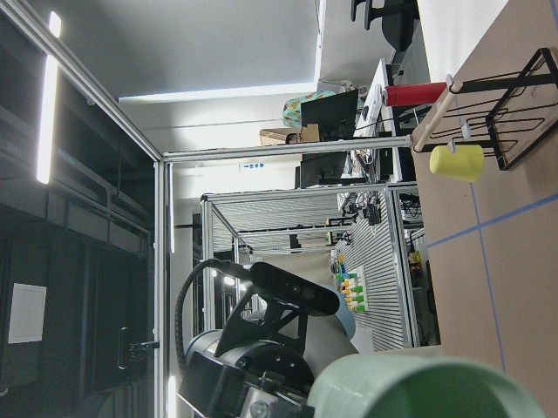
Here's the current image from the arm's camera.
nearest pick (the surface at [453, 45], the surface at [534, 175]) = surface at [534, 175]
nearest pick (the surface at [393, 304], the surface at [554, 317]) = surface at [554, 317]
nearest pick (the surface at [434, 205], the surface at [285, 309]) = surface at [285, 309]
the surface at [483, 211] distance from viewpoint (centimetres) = 96.4
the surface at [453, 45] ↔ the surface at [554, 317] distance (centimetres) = 90.2
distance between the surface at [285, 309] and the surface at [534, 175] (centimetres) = 63.2
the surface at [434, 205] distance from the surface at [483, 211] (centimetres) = 32.1
